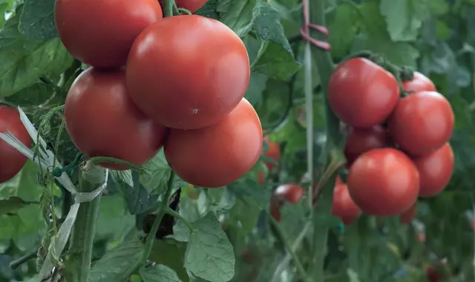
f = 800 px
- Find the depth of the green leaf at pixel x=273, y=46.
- ~65.9 cm
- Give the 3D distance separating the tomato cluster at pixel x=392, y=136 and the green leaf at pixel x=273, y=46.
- ~34.1 cm
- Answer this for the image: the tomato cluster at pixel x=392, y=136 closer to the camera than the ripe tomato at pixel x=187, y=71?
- no
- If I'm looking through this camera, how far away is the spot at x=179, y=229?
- ~69.1 cm
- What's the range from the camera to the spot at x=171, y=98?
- ~48.5 cm
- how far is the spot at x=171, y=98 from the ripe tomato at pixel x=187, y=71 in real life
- ~1.9 cm
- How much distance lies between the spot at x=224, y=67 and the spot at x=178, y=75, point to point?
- ~2.8 cm
